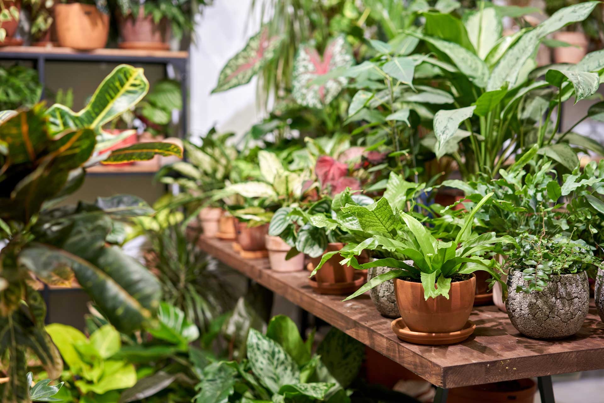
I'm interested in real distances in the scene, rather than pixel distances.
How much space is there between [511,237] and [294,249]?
67 centimetres

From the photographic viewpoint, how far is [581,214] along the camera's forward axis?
122 cm

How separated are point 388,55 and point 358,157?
345 millimetres

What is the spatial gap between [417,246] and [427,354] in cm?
21

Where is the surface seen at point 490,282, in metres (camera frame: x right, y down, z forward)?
(0.44, 0.19, 1.30)

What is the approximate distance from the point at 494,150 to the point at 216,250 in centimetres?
122

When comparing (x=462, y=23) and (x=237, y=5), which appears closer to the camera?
(x=462, y=23)

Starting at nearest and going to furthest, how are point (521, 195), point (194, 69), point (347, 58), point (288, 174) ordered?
point (521, 195) < point (288, 174) < point (347, 58) < point (194, 69)

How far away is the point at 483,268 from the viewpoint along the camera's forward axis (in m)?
1.11

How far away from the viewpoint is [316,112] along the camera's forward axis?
2.40 meters

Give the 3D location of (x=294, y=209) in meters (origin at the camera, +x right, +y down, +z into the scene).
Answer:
(-0.02, 0.02, 1.49)

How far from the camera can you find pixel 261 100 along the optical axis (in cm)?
318

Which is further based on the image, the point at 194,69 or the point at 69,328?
the point at 194,69

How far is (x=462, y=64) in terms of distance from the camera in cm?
154

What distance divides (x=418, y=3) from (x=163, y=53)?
1.30 m

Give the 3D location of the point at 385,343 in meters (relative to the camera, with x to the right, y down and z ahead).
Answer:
(0.18, 0.30, 1.19)

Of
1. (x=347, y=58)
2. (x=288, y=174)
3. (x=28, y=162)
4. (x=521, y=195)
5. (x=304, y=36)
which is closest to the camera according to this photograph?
(x=28, y=162)

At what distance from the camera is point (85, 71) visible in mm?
3047

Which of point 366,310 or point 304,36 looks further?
point 304,36

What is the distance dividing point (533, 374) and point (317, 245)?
0.61 meters

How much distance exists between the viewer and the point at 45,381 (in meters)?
1.05

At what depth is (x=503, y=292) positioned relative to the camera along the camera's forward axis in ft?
3.88

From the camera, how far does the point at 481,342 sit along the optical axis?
3.78 ft
